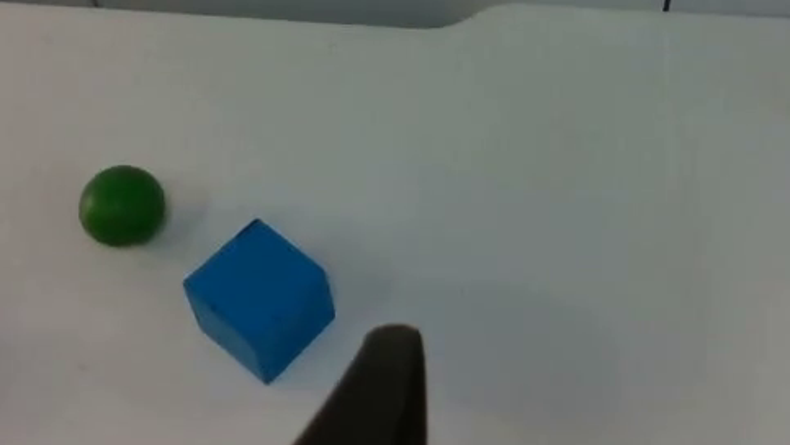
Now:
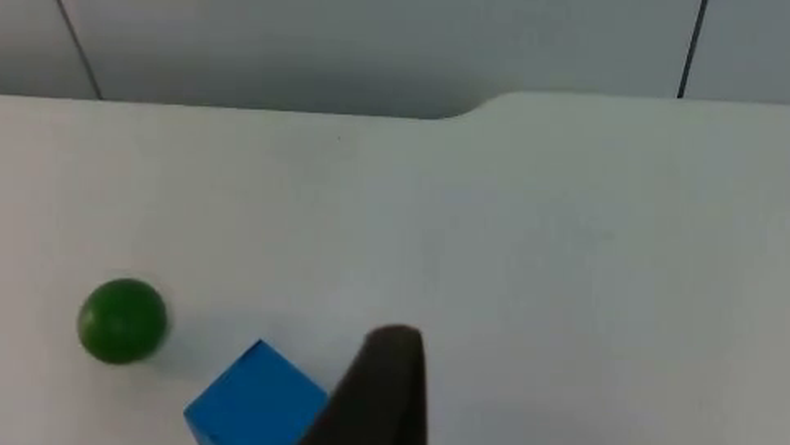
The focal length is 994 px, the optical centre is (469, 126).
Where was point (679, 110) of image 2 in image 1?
[663, 24]
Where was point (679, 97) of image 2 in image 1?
[664, 9]
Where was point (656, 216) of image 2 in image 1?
[638, 120]
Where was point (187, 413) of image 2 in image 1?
[186, 282]
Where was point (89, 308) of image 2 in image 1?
[89, 193]
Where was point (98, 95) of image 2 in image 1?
[96, 5]
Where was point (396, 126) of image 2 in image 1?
[388, 35]
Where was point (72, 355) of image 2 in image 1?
[73, 237]
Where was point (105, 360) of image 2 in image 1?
[106, 243]
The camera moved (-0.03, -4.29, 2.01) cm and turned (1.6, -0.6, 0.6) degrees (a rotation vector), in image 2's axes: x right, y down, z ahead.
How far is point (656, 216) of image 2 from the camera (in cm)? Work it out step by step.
Match in image 1: (638, 120)
Lens distortion: small
With the camera's turn undone = (638, 120) rotated by (-1.6, 0.6, -0.6) degrees = (649, 146)
Shift in y = 146 - 216 = -70 px
Pixels from centre = 146 - 126 = 20 px
Depth = (focal length * move down - pixels from centre * move ahead) / shift = (994 * (-4.29) - 20 * 2.01) / (-70) = (-4264.26 - 40.2) / (-70) = -4304.46 / (-70) = 61.5 cm
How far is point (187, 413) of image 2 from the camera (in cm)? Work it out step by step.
Match in image 1: (186, 282)
Lens distortion: small
With the camera's turn undone = (186, 282) rotated by (-1.6, 0.6, -0.6) degrees = (198, 313)
Shift in y = 313 - 413 = -100 px
Pixels from centre = 313 - 126 = 187 px
Depth = (focal length * move down - pixels from centre * move ahead) / shift = (994 * (-4.29) - 187 * 2.01) / (-100) = (-4264.26 - 375.87) / (-100) = -4640.13 / (-100) = 46.4 cm
